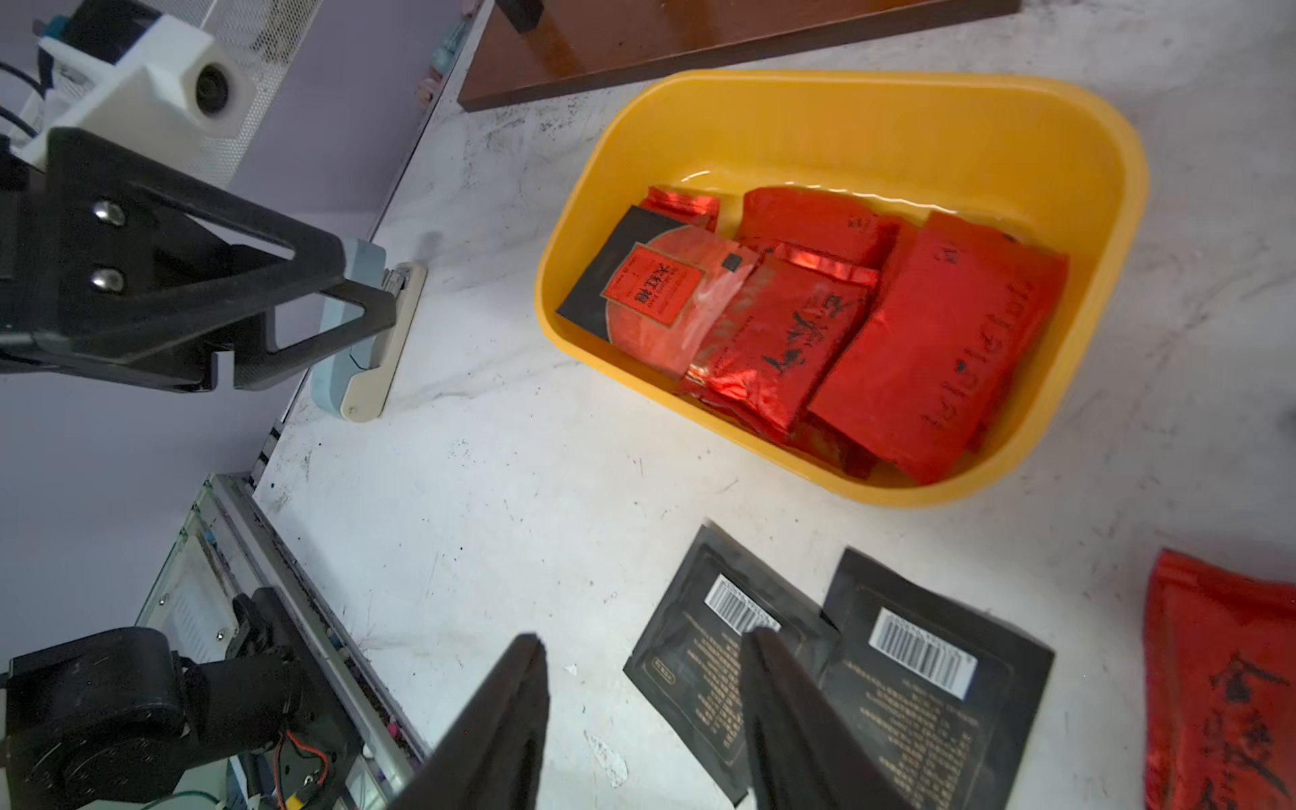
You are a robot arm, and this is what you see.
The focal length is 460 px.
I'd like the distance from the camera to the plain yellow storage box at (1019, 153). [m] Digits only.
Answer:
0.188
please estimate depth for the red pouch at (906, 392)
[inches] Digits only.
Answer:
7.1
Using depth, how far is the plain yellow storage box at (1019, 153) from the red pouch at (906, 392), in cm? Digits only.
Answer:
10.7
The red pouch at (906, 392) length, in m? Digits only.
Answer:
0.098
